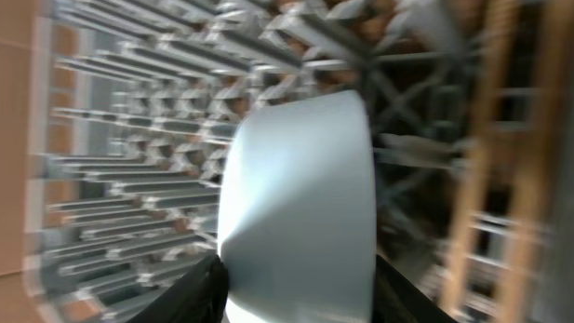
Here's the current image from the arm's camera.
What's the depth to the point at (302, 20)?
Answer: 0.128 meters
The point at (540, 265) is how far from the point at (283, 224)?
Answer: 0.127 meters
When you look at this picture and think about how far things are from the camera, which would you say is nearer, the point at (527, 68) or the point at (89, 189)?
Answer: the point at (527, 68)
